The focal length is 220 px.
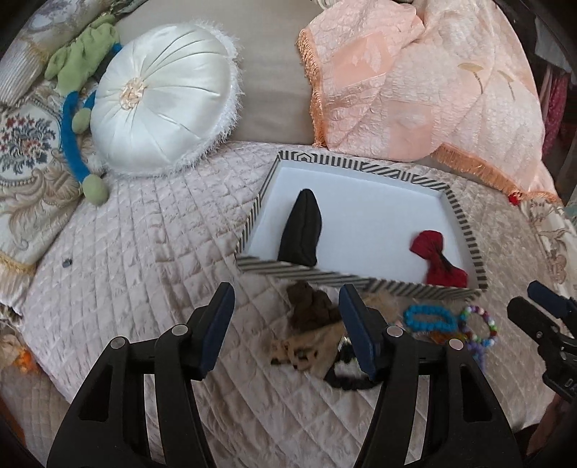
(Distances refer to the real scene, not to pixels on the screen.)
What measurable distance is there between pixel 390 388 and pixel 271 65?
0.542m

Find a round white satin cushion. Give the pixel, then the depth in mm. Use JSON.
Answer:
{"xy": [158, 97], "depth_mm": 306}

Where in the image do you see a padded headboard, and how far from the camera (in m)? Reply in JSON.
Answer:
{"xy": [271, 72], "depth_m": 0.396}

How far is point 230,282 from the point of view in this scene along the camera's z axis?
0.829 feet

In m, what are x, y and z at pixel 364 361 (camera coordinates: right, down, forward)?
(0.029, 0.047, 0.070)

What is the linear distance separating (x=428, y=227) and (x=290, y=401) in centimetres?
31.7

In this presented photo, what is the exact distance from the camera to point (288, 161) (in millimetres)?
384

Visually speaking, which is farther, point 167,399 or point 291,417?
point 291,417

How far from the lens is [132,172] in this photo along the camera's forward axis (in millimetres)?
376

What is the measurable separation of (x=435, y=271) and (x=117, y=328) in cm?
41.1

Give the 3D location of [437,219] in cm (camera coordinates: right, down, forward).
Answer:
(26.5, -2.9, 32.1)

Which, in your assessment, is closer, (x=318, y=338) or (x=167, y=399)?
(x=167, y=399)

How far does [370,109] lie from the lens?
397mm

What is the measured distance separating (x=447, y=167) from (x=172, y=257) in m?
0.606

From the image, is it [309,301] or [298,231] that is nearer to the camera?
[309,301]

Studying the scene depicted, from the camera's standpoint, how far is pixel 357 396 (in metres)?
0.163

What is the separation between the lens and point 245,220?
1.051ft

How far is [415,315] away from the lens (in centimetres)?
21.6

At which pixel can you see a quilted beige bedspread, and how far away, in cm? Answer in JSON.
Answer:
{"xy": [151, 230], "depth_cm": 29.8}

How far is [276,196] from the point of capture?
345 mm
